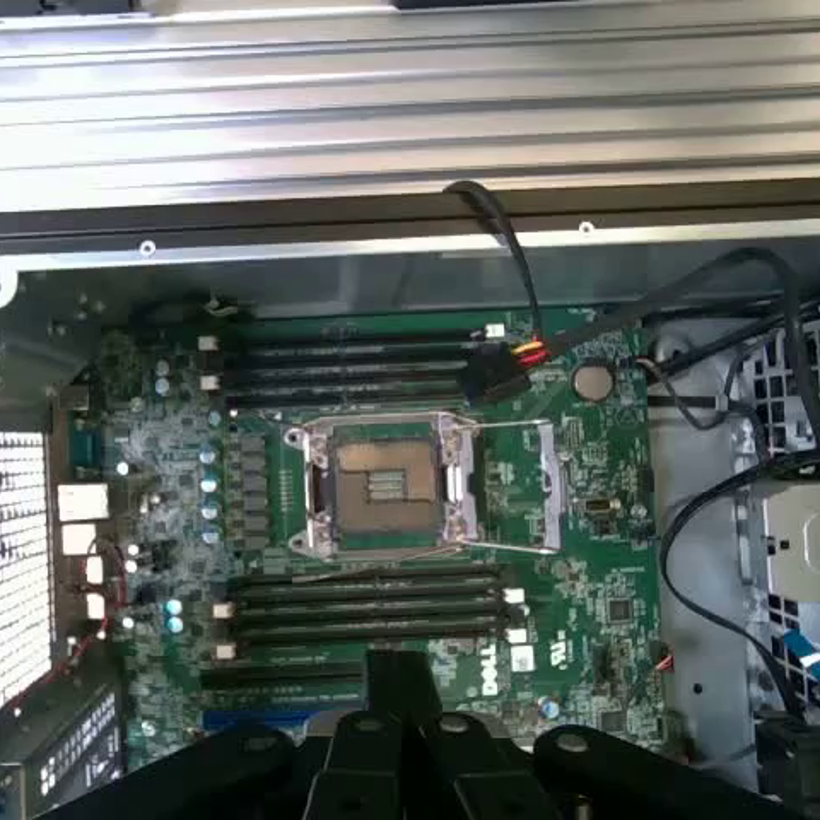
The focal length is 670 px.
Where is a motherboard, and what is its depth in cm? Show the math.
Location: (322, 508)
Endpoints: (117, 542), (651, 519)
Size in pixels = √((651 - 117)² + (542 - 519)²) = 534 px
Physical size ≈ 28.6 cm
Distance = focal length · physical size / size in pixels = 670 · 28.6 / 534 = 35.9 cm
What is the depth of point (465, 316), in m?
0.361
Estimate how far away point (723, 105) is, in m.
0.380
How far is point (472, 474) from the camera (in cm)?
34.9
